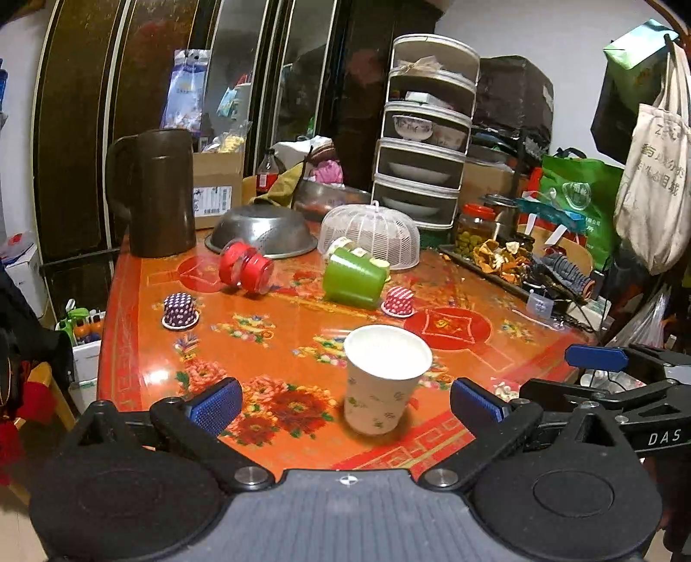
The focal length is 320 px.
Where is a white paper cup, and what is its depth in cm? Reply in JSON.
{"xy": [385, 379], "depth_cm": 22.6}
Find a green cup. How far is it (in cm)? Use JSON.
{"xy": [353, 278], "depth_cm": 46.5}
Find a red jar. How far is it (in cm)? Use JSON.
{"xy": [244, 269], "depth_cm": 44.5}
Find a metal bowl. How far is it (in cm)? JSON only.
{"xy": [263, 234], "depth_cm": 61.3}
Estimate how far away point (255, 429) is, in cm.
26.2
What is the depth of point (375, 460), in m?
0.251
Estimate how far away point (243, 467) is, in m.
0.060
